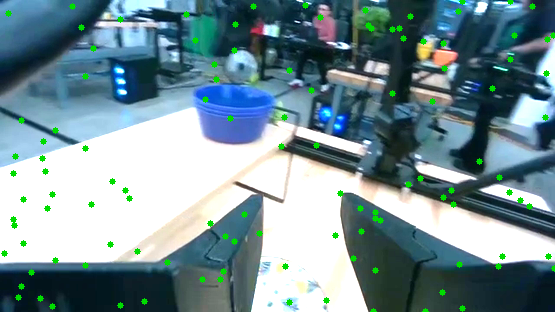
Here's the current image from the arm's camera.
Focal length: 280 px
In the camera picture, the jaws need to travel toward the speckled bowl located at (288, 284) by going down.
